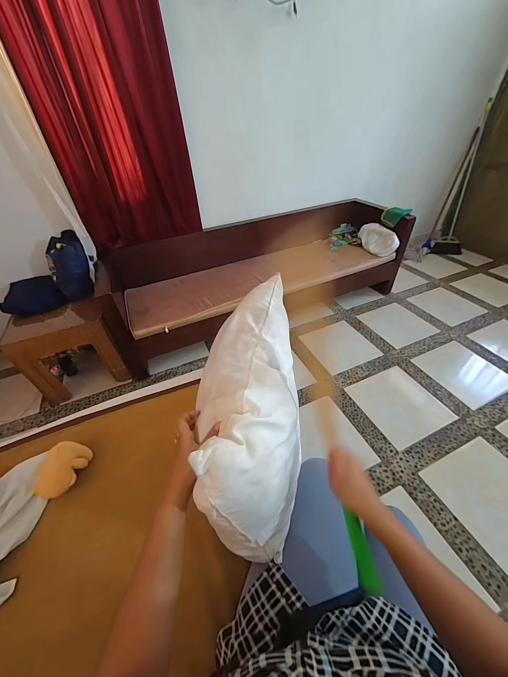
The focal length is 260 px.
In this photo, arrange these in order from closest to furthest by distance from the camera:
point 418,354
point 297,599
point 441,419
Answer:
1. point 297,599
2. point 441,419
3. point 418,354

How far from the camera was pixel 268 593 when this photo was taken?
1.468ft

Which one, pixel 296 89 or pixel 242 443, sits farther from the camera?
pixel 296 89

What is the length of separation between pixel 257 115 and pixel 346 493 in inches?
86.82

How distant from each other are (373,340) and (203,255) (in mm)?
1391

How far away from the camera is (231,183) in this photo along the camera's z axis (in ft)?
6.567

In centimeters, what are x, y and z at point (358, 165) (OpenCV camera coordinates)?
(82.2, -136.1, 203.2)

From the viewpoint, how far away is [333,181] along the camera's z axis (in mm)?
2099

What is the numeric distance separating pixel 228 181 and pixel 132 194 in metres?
0.779

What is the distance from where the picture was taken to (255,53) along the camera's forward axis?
1503mm

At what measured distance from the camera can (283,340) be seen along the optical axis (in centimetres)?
64.7

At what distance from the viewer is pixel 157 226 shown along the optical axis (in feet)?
5.761

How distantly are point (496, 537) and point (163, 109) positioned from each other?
7.796 ft

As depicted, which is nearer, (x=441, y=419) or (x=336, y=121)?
(x=441, y=419)

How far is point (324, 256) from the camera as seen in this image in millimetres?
2105

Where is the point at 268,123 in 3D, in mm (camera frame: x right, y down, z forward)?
(99, -1493, 1798)

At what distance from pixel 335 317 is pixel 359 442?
40.50 inches

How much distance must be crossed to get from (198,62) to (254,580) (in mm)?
2265

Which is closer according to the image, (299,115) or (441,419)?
(441,419)

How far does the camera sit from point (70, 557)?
1.821ft

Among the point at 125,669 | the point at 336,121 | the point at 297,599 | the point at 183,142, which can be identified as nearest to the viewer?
the point at 125,669

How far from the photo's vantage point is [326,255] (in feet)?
6.892

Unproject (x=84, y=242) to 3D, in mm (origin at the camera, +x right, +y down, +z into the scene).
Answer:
(-929, -528, 1417)
